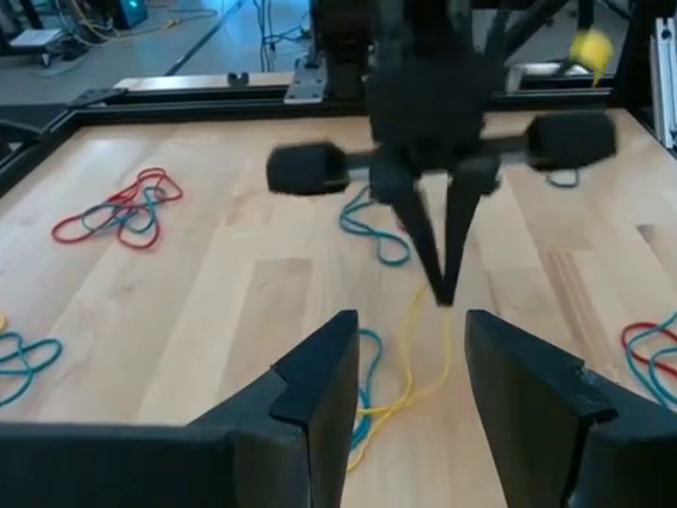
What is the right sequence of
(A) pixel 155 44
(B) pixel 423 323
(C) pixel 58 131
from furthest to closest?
(A) pixel 155 44, (C) pixel 58 131, (B) pixel 423 323

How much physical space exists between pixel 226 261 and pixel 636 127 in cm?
49.4

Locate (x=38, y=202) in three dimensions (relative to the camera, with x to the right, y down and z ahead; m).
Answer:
(-0.310, -0.053, 0.496)

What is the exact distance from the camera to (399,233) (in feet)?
1.326

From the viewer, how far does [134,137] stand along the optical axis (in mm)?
601

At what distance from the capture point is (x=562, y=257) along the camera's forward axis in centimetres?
36.0

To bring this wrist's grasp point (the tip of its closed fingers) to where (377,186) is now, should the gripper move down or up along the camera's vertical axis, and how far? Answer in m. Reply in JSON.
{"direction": "up", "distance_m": 0.057}

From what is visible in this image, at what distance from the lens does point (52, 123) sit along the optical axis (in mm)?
603

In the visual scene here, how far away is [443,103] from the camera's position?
0.658 feet

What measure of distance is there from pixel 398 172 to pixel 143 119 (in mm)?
497

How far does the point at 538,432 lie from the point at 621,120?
1.952 ft

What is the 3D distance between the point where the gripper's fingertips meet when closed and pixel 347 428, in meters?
0.030

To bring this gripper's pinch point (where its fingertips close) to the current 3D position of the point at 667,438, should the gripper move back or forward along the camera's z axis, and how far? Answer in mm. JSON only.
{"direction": "back", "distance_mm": 66}

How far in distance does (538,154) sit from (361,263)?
0.587 ft

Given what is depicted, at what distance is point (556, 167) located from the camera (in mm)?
234

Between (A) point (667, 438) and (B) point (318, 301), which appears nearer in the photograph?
(A) point (667, 438)

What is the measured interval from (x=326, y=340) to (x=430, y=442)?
19.7 cm

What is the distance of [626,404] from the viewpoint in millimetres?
60

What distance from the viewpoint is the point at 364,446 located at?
25.5 centimetres

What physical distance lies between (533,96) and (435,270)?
41.4 centimetres

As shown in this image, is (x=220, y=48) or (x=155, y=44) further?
(x=155, y=44)

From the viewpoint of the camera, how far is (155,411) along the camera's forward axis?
28.7 cm

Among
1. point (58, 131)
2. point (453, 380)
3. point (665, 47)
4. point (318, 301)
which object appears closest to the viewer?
point (453, 380)

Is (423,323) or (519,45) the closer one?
(423,323)

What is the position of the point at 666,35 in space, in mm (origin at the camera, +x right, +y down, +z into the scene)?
(375, -249, 493)

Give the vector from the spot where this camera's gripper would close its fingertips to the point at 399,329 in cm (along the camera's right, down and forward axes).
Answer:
(2.5, 3.3, 21.1)

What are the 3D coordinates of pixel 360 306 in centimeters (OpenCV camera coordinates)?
(1.7, 3.9, 34.0)
